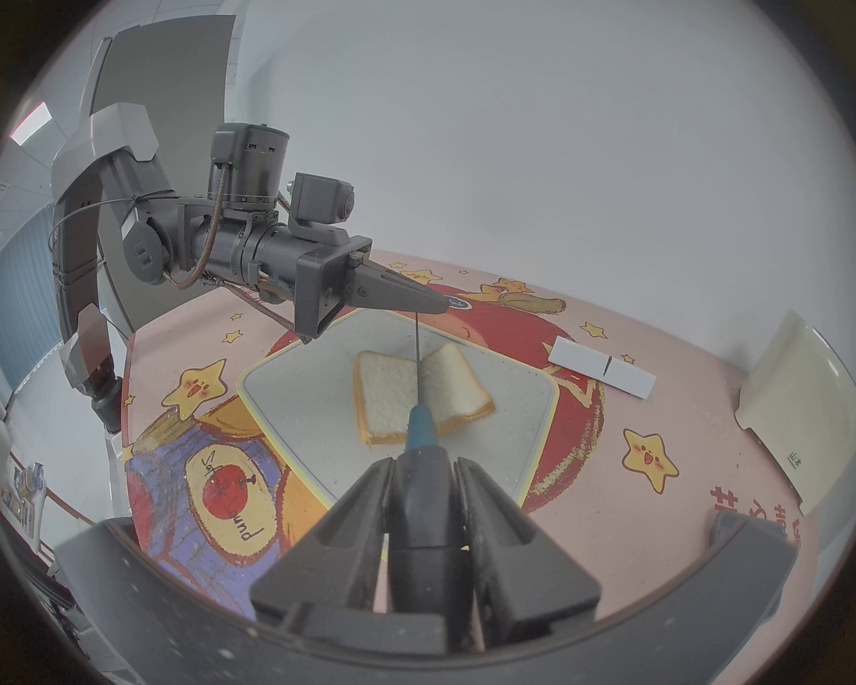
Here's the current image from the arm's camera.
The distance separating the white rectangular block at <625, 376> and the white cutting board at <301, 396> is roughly 0.290 metres.
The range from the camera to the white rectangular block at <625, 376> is 0.177 metres.
